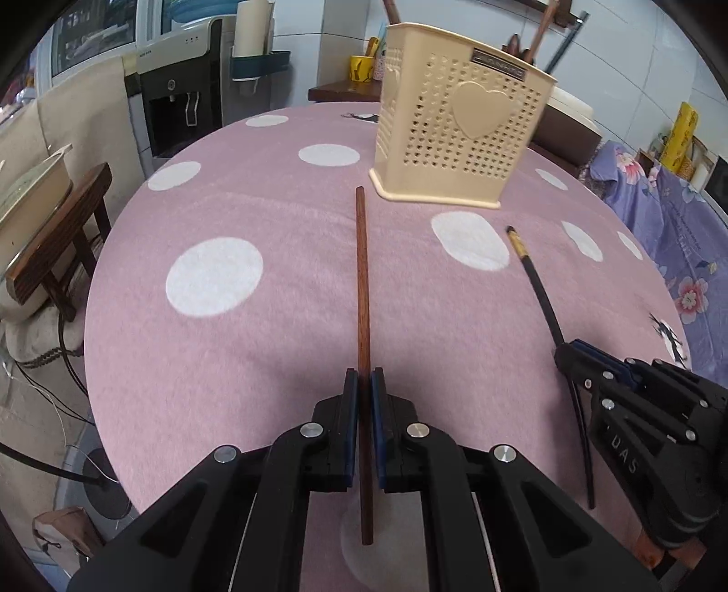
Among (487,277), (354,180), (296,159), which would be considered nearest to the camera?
(487,277)

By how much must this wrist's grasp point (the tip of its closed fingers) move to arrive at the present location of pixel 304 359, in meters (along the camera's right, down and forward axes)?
(-0.030, -0.008, 0.003)

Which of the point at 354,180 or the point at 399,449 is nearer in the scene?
the point at 399,449

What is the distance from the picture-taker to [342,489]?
2.55 inches

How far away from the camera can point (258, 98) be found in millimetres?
626

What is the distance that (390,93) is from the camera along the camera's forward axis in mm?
172

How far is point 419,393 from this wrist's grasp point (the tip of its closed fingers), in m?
0.028

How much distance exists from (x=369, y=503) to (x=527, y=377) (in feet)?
0.367

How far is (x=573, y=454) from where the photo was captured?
4.34 inches

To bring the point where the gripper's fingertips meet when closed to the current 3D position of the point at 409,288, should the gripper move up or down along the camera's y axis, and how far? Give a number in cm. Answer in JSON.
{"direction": "up", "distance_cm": 4.5}

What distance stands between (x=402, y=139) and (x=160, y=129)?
2.839ft

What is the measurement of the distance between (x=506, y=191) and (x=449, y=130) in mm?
152

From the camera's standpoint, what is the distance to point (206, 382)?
118 millimetres

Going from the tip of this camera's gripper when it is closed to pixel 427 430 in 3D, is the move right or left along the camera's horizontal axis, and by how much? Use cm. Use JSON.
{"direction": "right", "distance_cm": 1.9}

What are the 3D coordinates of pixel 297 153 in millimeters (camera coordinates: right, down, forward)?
(-77, -174, 279)

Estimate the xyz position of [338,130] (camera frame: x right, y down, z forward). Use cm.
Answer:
(-3.7, -25.0, 34.2)

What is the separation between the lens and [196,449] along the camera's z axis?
0.098m

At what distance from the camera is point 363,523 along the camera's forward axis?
8.8cm

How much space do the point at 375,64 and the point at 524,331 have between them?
1.042 meters

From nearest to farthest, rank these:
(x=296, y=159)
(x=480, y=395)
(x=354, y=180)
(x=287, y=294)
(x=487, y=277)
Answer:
1. (x=480, y=395)
2. (x=287, y=294)
3. (x=487, y=277)
4. (x=354, y=180)
5. (x=296, y=159)

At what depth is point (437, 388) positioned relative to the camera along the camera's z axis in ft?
0.433

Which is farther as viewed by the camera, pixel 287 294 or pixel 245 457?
pixel 287 294

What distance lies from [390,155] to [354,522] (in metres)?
0.239

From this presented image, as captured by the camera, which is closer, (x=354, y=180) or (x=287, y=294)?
(x=287, y=294)

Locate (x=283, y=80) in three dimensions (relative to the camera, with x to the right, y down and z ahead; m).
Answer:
(-0.254, -0.697, 0.631)

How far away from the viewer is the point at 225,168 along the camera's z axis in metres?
0.247
